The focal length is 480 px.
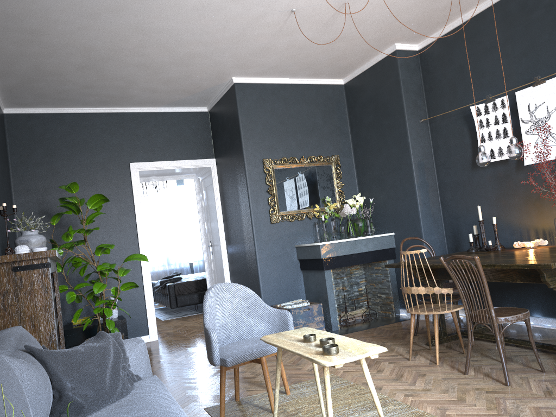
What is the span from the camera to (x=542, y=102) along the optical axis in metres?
3.96

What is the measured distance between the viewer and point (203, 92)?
5.99m

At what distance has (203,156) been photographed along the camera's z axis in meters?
6.59

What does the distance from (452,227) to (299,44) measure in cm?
250

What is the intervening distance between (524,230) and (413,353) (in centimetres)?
156

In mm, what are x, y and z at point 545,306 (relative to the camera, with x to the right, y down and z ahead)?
(2349, 793, 4229)

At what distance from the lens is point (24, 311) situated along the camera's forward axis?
275 cm

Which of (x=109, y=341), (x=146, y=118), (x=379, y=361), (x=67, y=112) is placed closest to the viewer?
(x=109, y=341)

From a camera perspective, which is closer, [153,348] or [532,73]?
[532,73]

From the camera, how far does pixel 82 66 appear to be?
4.75 metres

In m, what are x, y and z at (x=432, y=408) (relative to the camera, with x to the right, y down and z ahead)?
(0.88, 1.09, 2.74)

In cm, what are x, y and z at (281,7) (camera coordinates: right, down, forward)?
(3, -176, 407)

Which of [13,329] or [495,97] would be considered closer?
[13,329]

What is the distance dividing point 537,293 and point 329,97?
131 inches

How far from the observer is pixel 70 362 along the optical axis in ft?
6.71

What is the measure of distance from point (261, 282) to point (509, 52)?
11.1ft

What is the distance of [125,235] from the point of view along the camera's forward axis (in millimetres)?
6081

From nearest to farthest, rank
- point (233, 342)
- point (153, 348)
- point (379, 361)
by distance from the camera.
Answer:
1. point (233, 342)
2. point (379, 361)
3. point (153, 348)

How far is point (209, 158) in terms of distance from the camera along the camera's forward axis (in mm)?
6618

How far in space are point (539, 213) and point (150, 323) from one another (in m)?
4.53

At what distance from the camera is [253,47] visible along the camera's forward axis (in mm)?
4820

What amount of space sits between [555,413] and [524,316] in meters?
0.71

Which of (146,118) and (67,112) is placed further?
(146,118)
